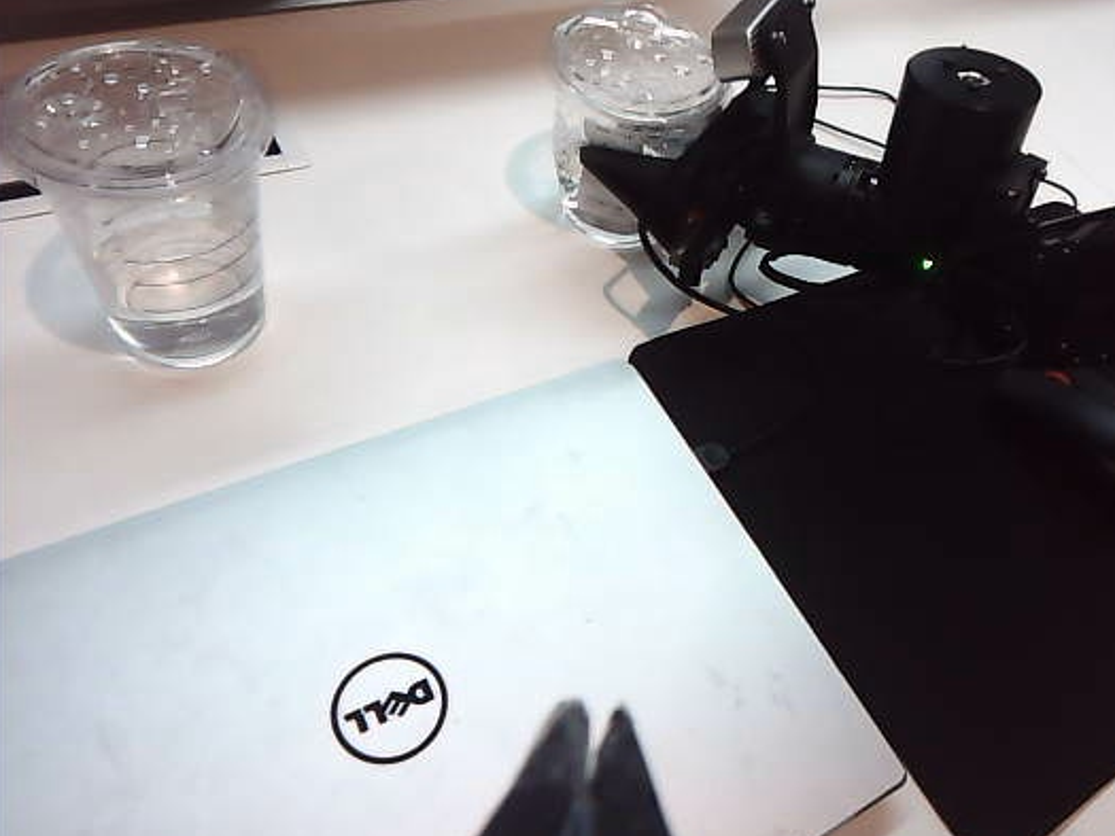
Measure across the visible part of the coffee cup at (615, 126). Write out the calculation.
Actual size ≈ 8.0 cm
Opposite edges: (555, 126), (704, 126)
Apparent size = 704 − 555 = 149 px
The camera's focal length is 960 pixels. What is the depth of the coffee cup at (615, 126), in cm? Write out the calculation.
Distance = focal length × actual size / apparent size = 960 × 8.0 / 149 = 51.5 cm
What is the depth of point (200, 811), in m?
0.319
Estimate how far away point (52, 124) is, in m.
0.365
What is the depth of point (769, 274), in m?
0.570
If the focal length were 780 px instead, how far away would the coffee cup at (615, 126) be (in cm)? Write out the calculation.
Distance = focal length × actual size / apparent size = 780 × 8.0 / 149 = 41.9 cm
